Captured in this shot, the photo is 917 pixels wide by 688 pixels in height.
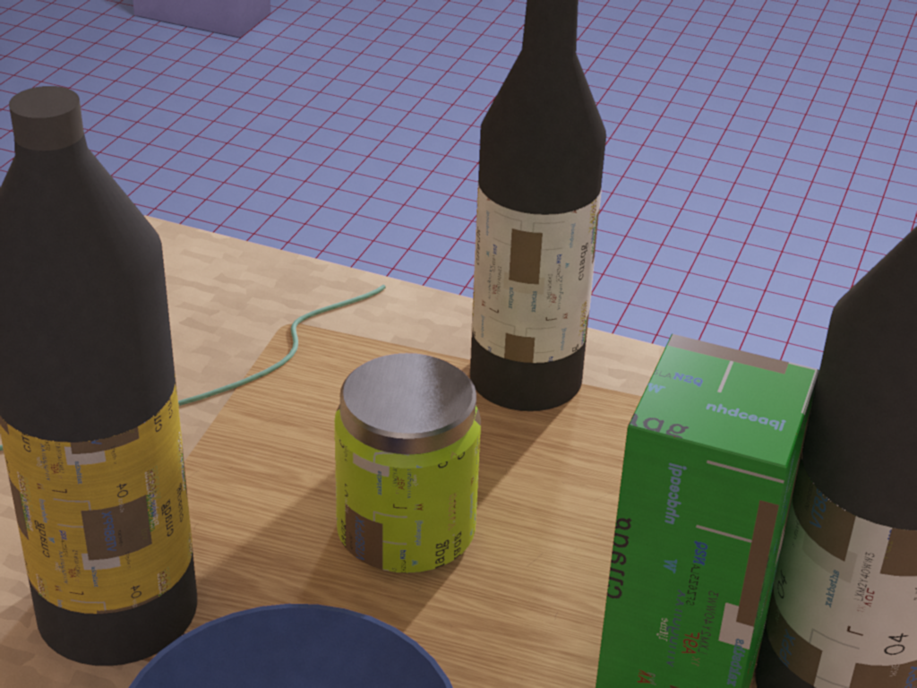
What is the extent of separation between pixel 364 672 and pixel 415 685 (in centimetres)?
3.1

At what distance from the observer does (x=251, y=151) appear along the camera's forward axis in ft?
8.55

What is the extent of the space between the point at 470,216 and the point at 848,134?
74.1 cm

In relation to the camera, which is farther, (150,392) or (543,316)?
(543,316)

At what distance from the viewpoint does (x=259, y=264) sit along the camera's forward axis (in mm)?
1128

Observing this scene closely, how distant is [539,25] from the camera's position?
34.03 inches

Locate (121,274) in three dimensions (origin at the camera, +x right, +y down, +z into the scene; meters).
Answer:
(-0.151, -0.031, 0.687)

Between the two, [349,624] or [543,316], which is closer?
[349,624]

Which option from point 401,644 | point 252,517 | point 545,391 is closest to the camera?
point 401,644

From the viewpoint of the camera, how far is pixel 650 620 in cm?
73.2

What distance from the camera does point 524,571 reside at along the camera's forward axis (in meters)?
0.88

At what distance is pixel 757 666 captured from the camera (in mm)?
818

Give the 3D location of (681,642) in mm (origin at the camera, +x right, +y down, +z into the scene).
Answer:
(107, 143, 733)

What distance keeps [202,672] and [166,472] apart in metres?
0.10

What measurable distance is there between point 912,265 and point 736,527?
0.452 feet

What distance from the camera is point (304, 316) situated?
3.514 feet

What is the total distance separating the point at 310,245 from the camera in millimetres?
2375
